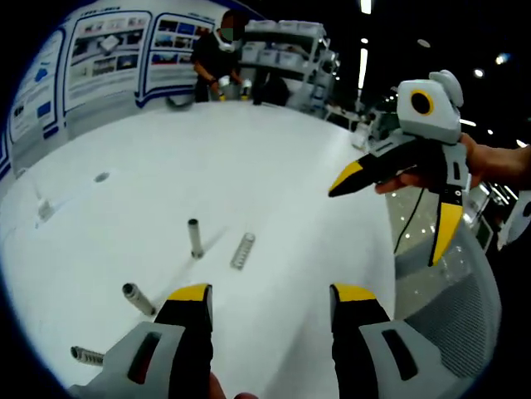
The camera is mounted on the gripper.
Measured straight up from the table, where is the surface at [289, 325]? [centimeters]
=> 0.0 centimetres
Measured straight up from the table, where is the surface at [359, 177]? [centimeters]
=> 12.9 centimetres
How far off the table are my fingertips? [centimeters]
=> 7.5 centimetres
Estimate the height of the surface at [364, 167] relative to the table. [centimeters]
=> 14.0 centimetres
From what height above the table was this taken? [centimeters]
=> 18.9 centimetres
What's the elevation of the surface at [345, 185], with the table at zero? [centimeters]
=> 11.5 centimetres
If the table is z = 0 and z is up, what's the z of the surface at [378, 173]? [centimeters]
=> 14.0 centimetres
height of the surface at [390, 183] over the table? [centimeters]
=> 13.3 centimetres
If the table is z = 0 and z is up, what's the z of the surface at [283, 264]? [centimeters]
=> 0.0 centimetres
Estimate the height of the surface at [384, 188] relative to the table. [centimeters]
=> 12.4 centimetres
